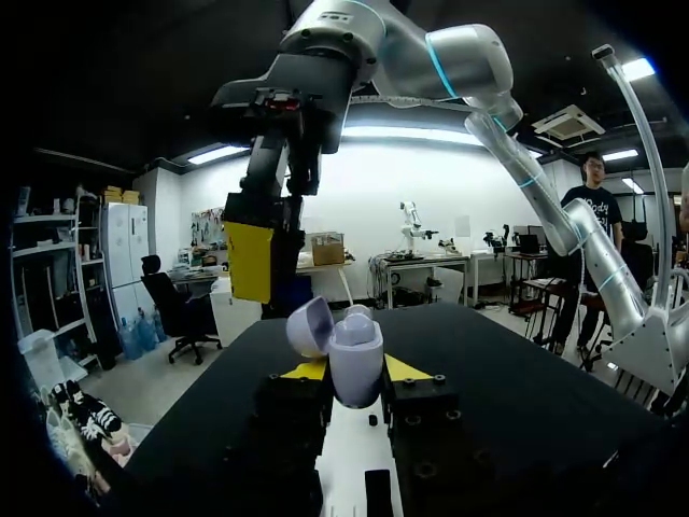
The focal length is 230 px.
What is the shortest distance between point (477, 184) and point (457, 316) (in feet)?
10.749

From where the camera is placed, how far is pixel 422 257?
2.378 metres

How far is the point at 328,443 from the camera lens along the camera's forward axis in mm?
206

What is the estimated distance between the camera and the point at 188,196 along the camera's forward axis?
9.426 feet

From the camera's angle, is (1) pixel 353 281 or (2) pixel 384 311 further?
(1) pixel 353 281

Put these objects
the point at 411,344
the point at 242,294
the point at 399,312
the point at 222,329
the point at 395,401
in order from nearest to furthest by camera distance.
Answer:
the point at 395,401 → the point at 242,294 → the point at 411,344 → the point at 399,312 → the point at 222,329

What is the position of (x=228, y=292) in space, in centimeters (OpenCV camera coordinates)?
(-125.9, 20.2, 191.1)

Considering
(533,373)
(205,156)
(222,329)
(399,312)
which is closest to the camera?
(533,373)

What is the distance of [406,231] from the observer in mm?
2732

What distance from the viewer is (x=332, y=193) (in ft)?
9.810

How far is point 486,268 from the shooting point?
10.557ft

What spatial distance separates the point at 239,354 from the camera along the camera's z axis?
448 mm

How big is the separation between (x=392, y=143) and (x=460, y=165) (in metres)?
1.114

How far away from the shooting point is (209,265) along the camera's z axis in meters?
2.888

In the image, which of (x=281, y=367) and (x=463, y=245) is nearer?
(x=281, y=367)

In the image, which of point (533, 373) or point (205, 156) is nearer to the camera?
point (533, 373)

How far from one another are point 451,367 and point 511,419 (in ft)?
0.541

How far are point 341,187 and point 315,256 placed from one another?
1.138m

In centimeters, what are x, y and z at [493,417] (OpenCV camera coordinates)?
(17.5, 19.2, 21.5)

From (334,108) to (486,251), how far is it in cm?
306.7

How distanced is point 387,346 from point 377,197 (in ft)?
9.217

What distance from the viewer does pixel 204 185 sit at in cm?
287.5

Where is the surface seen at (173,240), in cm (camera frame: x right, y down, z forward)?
(-301.0, -49.3, 272.9)
